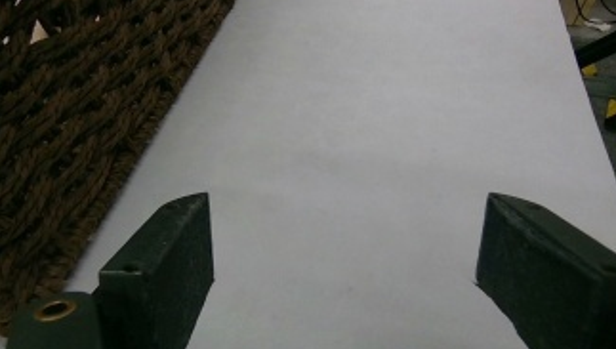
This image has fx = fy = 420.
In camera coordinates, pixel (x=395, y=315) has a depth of 14 cm.
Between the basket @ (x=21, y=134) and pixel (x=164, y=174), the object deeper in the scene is pixel (x=164, y=174).
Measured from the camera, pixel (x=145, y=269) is 7 cm away.
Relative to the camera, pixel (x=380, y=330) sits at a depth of 14 cm.
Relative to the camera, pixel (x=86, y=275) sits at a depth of 16 cm.
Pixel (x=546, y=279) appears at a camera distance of 7 cm.
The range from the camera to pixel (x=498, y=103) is 22 cm.
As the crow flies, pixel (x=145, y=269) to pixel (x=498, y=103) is 20 cm.
